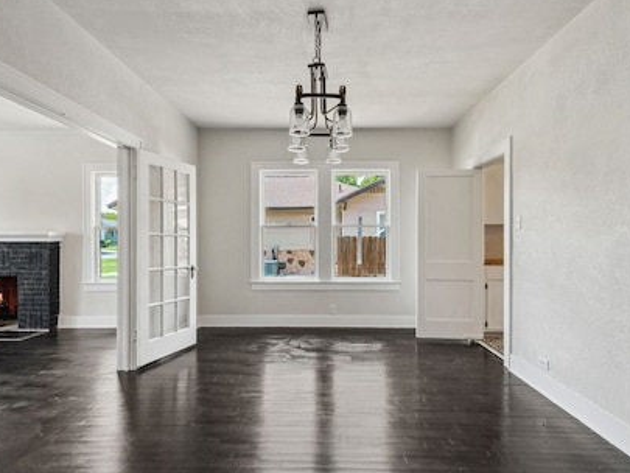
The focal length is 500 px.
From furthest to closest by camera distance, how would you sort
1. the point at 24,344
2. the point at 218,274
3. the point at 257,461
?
the point at 218,274, the point at 24,344, the point at 257,461

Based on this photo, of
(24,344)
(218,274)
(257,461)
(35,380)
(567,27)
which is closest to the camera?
(257,461)

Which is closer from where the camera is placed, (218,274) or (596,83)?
(596,83)

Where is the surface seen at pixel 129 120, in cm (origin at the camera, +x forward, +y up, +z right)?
(455, 104, -165)

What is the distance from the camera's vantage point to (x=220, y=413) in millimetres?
3541

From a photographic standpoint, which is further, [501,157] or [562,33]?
[501,157]

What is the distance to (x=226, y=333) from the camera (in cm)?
647

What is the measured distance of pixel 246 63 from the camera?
14.0ft

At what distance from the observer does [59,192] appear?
7102mm

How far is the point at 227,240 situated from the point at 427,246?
2726mm

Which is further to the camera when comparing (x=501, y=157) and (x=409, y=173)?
(x=409, y=173)

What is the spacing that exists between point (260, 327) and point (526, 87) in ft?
14.6

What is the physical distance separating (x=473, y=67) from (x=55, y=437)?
13.9ft

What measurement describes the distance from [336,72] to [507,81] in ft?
5.31

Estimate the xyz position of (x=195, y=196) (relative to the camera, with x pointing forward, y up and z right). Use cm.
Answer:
(596, 47, -140)

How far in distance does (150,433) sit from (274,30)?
9.25 feet

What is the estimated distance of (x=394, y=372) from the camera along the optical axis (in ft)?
15.0

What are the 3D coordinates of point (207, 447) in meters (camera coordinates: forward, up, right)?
(2.96, -1.23, -0.62)

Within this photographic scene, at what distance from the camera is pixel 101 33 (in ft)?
12.1

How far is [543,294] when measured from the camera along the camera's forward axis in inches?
154

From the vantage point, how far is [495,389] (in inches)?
160

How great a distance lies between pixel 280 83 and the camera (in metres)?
4.80

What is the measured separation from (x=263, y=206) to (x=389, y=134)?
200cm
